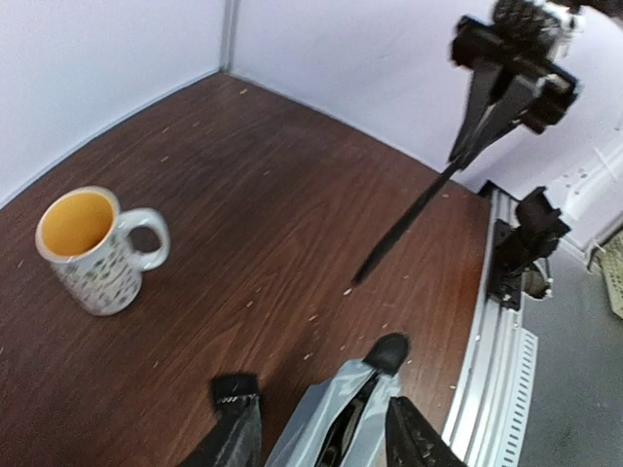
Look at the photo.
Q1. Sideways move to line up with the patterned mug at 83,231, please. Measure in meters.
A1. 0.256 meters left

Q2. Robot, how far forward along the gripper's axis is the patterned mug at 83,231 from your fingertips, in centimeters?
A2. about 20.1 centimeters

